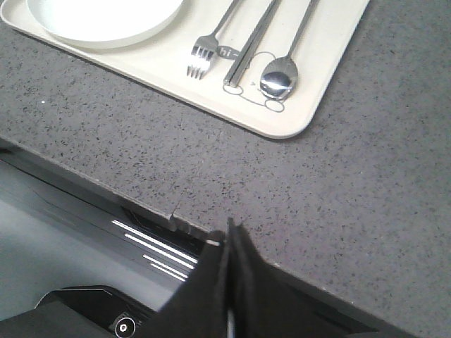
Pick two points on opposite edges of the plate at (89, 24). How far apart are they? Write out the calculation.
Actual size ≈ 14.1 cm
Edges: (40, 24), (168, 24)
Size in pixels = 168 − 40 = 128 px
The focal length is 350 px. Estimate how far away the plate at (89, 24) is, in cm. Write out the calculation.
Distance from the camera = focal length × actual size ÷ size in pixels = 350 × 14.1 ÷ 128 = 38.6 cm
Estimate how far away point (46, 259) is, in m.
1.059
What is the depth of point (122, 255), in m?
1.039
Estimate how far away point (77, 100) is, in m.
0.353
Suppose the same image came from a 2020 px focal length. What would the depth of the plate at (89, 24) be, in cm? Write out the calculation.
Distance from the camera = focal length × actual size ÷ size in pixels = 2020 × 14.1 ÷ 128 = 222.5 cm
